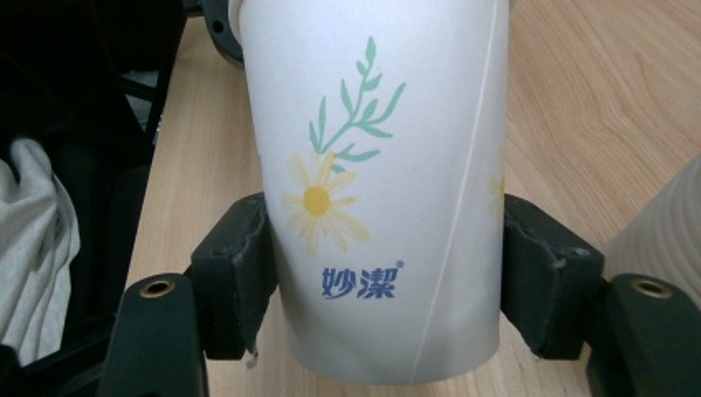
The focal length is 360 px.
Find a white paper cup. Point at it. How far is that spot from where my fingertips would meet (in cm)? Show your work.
Where the fingertips would meet: pixel (378, 219), depth ≈ 11.2 cm
White paper cup: pixel (376, 75), depth ≈ 6.3 cm
Forward = object depth - fingertip depth = 6.3 - 11.2 = -4.9 cm
Right of the fingertips ≈ -0.4 cm
Down from the fingertips ≈ -2.8 cm
Total distance = √(forward² + right² + down²) = √((-4.9)² + (-0.4)² + (-2.8)²) = 5.7 cm
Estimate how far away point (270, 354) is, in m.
0.179
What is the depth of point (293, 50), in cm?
6.5
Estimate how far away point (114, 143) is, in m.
0.355
